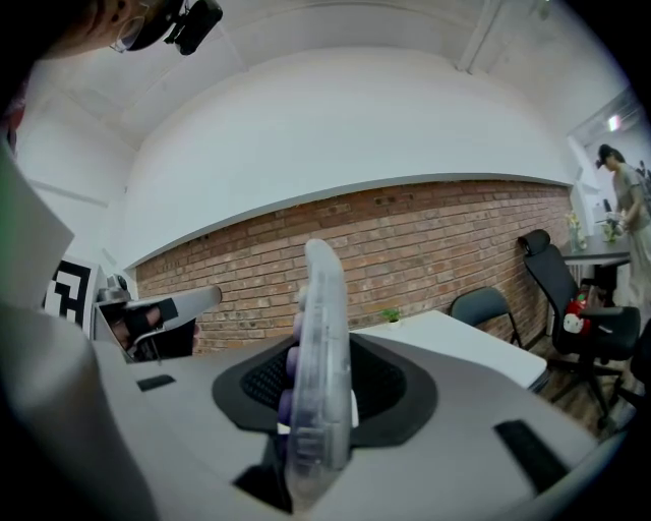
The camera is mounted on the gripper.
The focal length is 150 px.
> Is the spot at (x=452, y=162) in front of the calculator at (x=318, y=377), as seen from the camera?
no
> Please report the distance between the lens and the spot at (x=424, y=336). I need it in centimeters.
Estimated at 47.8 cm.
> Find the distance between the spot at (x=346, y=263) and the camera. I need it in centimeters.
It's 74.7 cm away.
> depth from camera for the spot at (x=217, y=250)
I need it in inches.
It's about 32.6 in away.
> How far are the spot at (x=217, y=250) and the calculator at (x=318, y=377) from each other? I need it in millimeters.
Roughly 1015 mm.
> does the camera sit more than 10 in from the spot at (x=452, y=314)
yes
